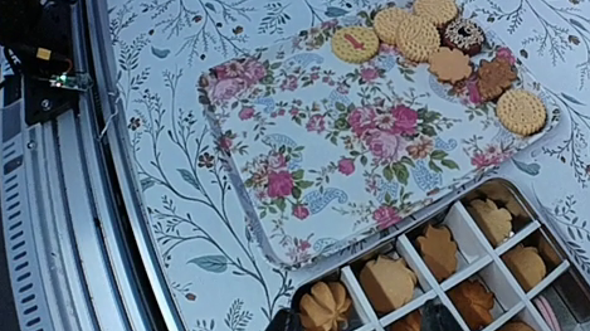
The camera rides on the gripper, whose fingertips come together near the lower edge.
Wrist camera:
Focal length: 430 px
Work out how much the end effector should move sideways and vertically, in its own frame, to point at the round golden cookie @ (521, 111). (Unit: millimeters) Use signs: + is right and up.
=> [152, -77]
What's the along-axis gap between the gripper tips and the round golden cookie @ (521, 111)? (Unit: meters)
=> 0.274
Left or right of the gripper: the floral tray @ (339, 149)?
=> left
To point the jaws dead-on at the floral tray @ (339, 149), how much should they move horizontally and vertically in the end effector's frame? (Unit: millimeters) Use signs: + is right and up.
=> [-15, -102]
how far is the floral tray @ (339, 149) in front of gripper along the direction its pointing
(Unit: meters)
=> 0.254
